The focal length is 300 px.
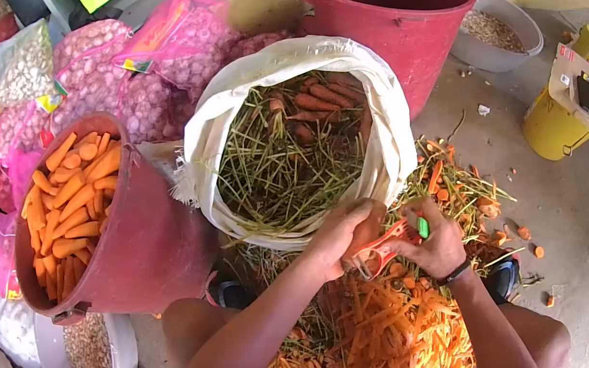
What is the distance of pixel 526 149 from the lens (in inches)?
36.82

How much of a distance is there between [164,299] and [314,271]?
0.505 meters

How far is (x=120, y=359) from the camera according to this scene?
671 millimetres

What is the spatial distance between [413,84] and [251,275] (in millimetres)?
770

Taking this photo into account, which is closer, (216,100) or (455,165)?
(216,100)

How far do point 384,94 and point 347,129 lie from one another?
27.6cm

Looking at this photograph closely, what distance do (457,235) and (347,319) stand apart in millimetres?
319

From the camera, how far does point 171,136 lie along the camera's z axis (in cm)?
98.2

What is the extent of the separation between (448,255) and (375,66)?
1.132 feet

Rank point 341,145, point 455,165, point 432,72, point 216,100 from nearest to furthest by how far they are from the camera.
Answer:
point 216,100 → point 341,145 → point 432,72 → point 455,165

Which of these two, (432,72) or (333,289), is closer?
(333,289)

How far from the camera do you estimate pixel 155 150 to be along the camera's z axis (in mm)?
922

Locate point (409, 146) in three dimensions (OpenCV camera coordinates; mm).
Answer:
(203, -71, 503)

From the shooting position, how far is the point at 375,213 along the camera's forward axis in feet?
1.387

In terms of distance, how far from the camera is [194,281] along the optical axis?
0.801 meters

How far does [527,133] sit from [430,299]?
0.875m

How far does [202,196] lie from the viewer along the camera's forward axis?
0.571 m

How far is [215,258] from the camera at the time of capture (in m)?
0.894

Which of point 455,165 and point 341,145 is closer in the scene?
point 341,145

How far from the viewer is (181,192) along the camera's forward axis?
69.5 cm

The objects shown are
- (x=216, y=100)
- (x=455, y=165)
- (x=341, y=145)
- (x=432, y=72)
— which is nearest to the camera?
(x=216, y=100)

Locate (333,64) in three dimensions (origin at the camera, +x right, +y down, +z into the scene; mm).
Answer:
(58, -202, 469)

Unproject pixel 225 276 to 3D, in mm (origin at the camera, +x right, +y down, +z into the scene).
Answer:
(-229, 283, 894)
